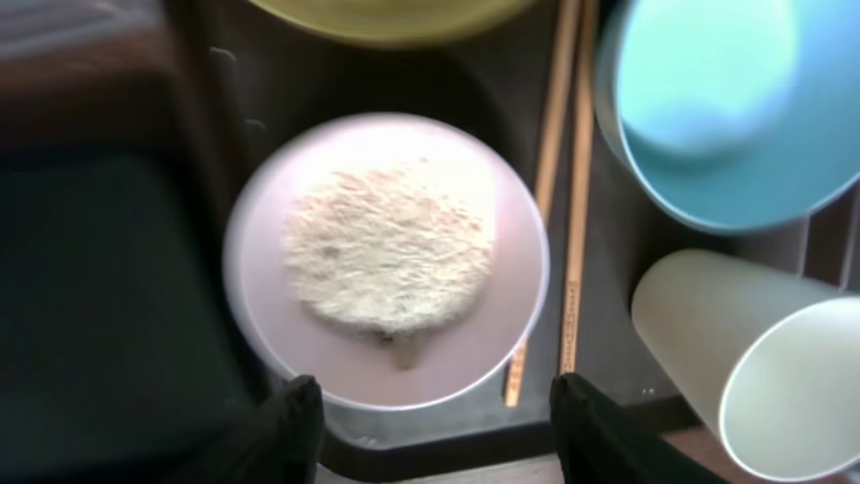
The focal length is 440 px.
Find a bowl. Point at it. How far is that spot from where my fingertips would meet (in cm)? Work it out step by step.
Where the fingertips would meet: at (428, 397), depth ≈ 9.5 cm
Bowl: at (303, 348), depth ≈ 19.5 cm
Ahead = object depth - fingertip depth = 19.5 - 9.5 = 10.0 cm
Right of the fingertips ≈ -5.7 cm
Down from the fingertips ≈ 1.4 cm
Total distance = √(ahead² + right² + down²) = √(10.0² + (-5.7)² + 1.4²) = 11.6 cm
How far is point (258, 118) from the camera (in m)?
0.189
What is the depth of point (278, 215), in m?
0.186
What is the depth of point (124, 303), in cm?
20.8
